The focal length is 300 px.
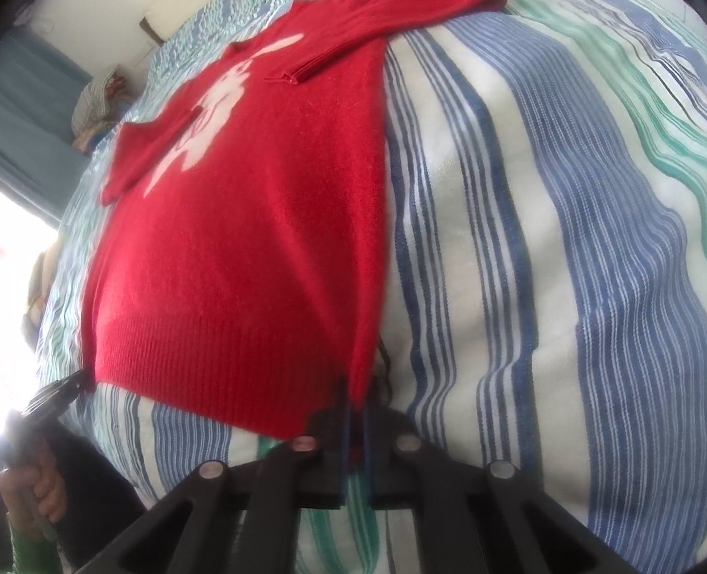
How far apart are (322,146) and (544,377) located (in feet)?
0.429

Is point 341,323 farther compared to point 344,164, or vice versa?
point 344,164

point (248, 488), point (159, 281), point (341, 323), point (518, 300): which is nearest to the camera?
point (248, 488)

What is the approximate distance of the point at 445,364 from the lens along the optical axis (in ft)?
0.284

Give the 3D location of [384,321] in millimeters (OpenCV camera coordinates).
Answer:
(10, 12, 99)

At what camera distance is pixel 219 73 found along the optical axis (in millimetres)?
301

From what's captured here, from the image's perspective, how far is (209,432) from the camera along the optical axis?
110 millimetres

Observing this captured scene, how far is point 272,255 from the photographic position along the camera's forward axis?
121 mm

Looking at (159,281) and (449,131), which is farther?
(159,281)

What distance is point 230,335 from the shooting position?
0.380 feet

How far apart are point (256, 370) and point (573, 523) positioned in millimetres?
113

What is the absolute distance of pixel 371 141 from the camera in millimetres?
123

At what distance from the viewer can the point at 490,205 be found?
0.306 ft

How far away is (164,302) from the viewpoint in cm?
13.9

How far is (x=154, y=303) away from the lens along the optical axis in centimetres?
14.3

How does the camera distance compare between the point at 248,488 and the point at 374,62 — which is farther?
the point at 374,62

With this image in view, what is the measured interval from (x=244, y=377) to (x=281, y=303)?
0.033 metres

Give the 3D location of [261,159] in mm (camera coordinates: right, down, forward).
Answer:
(-48, -67, 144)

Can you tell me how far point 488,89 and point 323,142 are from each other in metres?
0.085

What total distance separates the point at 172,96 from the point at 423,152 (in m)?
0.475

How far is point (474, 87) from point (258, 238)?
0.126m

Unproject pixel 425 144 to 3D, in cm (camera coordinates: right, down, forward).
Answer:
(2.9, -5.9, 11.2)

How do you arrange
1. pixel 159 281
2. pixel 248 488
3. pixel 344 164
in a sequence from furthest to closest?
pixel 159 281, pixel 344 164, pixel 248 488
